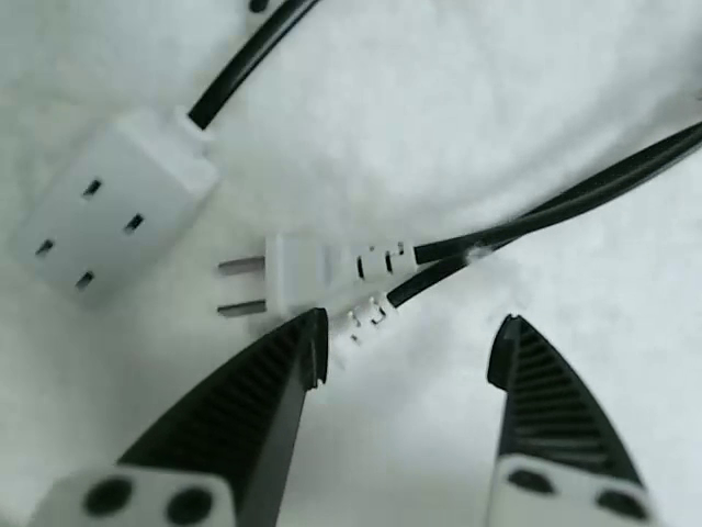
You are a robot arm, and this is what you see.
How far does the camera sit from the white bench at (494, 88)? Depth: 0.122 meters.
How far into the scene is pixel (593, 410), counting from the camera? Close to 0.092 meters.
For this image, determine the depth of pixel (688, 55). Pixel (688, 55) sits about 0.115 meters away.
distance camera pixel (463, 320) 0.149 meters, roughly.
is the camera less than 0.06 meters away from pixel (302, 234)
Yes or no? no
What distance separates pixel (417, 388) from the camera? It's roughly 0.161 meters from the lens.
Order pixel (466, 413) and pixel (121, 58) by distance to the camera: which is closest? Should be pixel (121, 58).
